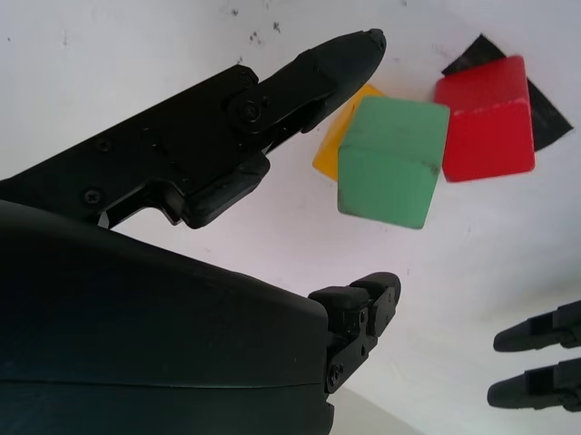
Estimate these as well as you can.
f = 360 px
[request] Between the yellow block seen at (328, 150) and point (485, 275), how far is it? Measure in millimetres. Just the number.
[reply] 224
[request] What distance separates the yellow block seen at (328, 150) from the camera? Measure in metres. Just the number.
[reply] 0.24
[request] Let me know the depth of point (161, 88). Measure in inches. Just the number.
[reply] 12
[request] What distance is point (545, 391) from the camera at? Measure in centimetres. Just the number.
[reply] 26
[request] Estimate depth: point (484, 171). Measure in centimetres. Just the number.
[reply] 21
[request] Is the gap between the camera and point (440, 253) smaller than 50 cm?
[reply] yes
